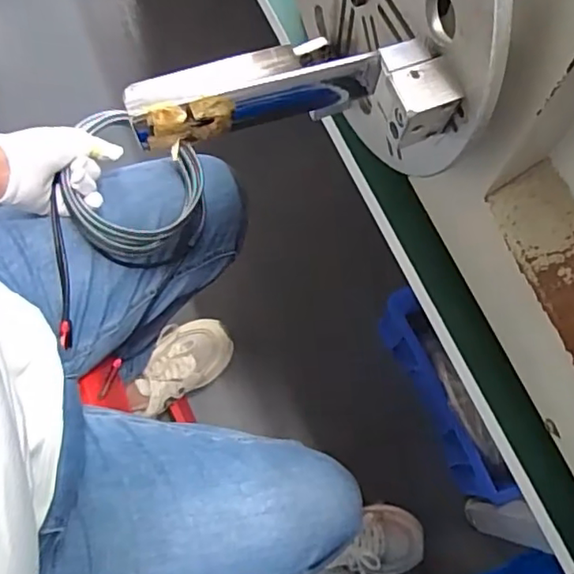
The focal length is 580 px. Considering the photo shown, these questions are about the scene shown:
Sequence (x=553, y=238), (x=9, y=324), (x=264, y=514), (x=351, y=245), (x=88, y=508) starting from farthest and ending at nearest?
(x=351, y=245) → (x=264, y=514) → (x=88, y=508) → (x=9, y=324) → (x=553, y=238)

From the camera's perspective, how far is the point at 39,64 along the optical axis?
161.1 cm

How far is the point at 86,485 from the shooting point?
0.506m

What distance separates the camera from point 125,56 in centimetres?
149.0

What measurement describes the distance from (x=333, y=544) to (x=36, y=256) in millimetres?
400

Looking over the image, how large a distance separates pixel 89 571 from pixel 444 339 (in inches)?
13.14

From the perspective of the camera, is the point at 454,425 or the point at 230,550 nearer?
the point at 230,550

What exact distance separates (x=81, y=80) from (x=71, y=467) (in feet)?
4.552

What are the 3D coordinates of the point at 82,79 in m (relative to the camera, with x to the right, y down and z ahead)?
(-0.560, -0.579, 1.577)

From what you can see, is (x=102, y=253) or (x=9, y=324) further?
(x=102, y=253)

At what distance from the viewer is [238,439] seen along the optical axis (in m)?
0.604

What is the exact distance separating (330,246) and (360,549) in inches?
18.14

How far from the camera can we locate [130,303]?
60.1cm

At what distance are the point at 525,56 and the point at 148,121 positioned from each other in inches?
5.82

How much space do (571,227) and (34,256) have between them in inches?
18.01

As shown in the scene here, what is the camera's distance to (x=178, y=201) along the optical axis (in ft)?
2.036

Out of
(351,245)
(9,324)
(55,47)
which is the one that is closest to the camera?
(9,324)

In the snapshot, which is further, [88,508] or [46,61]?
[46,61]

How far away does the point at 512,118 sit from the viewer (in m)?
0.239

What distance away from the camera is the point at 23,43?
5.240 ft

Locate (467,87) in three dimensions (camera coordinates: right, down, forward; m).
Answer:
(0.069, -0.077, 0.212)

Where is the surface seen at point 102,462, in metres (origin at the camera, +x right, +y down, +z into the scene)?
(-0.157, 0.146, 0.523)

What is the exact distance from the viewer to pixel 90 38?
4.897ft
